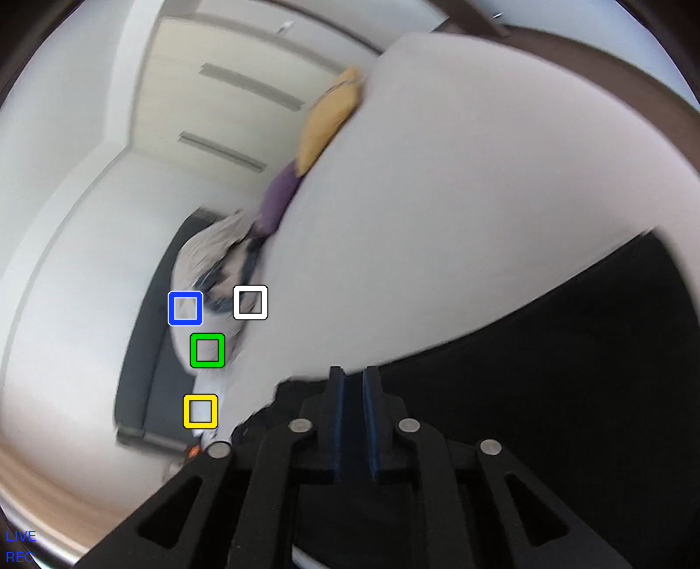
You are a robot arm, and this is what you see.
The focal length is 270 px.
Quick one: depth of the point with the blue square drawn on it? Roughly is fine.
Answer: about 926 millimetres
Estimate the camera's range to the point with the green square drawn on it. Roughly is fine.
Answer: about 1023 millimetres
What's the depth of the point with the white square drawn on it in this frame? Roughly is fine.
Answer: about 998 millimetres
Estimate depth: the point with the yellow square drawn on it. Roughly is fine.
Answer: about 1161 millimetres
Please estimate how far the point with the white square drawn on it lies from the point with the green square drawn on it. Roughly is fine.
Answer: about 298 millimetres
